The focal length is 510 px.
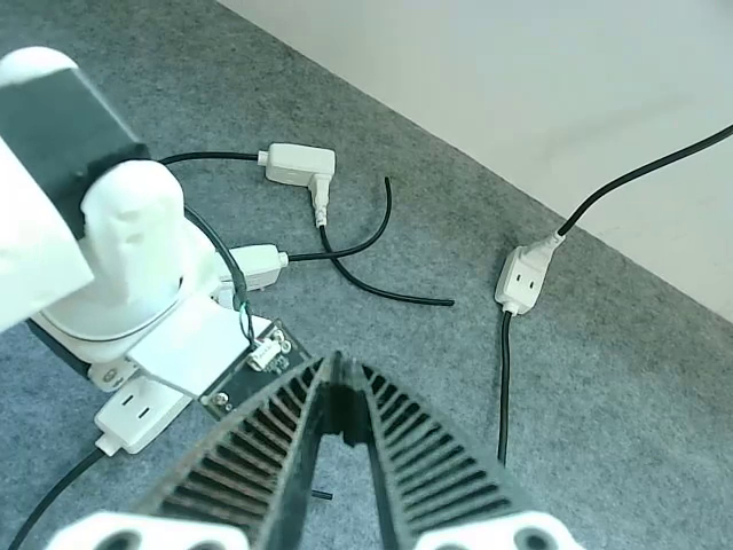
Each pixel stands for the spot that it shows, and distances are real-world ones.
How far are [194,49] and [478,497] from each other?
1.546ft

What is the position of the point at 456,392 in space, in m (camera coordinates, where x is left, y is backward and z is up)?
(-0.055, -0.376, -0.085)

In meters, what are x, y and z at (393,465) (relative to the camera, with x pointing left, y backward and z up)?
(-0.002, -0.093, -0.034)

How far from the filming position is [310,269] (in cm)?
38.3

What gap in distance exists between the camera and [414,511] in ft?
0.28

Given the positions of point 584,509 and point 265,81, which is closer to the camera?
point 584,509

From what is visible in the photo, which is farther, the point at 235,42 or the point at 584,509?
the point at 235,42

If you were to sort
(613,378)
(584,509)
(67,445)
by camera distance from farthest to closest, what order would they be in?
(613,378)
(584,509)
(67,445)

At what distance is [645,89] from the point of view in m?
0.38

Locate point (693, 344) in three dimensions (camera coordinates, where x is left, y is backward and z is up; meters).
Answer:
(-0.291, -0.483, -0.064)

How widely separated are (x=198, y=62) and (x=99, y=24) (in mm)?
84

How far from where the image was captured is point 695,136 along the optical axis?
387 mm

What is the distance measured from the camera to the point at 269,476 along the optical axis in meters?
0.09

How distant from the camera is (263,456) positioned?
9.4cm

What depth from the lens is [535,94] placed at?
0.41 meters

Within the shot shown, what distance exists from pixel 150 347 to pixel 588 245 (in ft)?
1.39

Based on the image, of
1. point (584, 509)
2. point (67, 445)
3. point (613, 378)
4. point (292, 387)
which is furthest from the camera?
point (613, 378)

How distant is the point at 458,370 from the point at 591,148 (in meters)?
0.22

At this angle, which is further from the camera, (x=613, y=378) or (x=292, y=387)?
(x=613, y=378)

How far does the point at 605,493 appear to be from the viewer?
37.9 cm

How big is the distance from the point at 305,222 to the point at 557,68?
22.4 cm

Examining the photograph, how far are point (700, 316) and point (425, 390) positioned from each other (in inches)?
12.34

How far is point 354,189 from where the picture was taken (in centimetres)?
43.7
